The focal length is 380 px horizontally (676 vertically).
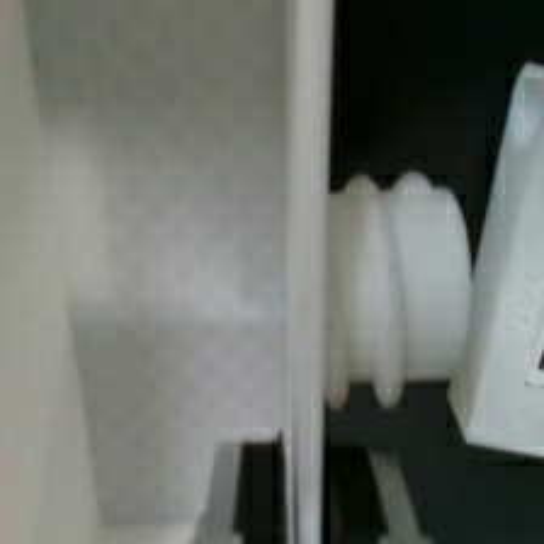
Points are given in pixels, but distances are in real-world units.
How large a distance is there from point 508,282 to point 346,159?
42 millimetres

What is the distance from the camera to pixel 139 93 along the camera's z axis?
92mm

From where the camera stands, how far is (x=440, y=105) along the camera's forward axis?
3.75 inches

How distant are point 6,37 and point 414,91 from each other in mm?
92

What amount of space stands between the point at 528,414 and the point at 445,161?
0.044 metres

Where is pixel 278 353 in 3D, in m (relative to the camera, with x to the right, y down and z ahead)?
(0.001, 0.014, 0.109)

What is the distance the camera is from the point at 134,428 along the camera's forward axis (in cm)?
11.4

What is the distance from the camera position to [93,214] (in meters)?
0.098

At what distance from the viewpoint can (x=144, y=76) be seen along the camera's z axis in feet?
0.298

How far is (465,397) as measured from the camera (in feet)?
0.340

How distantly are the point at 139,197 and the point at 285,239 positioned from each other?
1.48 inches

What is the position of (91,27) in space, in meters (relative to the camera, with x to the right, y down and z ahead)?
(-0.042, -0.031, 0.088)

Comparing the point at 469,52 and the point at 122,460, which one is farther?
the point at 122,460

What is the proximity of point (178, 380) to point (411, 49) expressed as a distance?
79 mm

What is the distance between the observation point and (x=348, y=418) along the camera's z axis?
0.116 metres

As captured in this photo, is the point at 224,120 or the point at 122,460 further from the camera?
the point at 122,460

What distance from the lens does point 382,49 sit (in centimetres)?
9.2

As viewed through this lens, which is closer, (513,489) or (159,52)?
(159,52)

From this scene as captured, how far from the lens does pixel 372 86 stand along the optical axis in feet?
0.307

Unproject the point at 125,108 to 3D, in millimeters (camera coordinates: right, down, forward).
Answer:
(-36, -22, 92)

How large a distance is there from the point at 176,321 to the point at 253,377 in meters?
0.024
